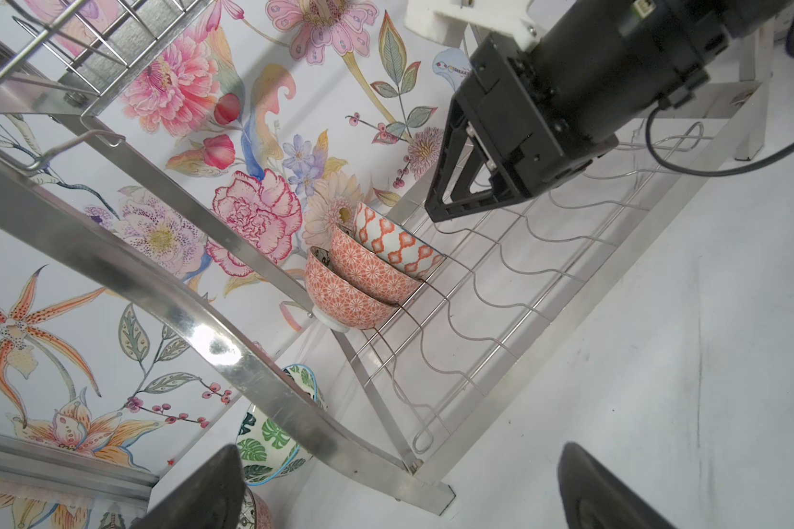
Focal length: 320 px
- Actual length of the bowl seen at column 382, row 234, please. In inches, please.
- Around 3.8 in long.
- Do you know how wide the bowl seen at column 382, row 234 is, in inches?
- Something like 1.4 in.
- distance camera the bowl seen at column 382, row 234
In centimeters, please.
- 31.9 cm, roughly.
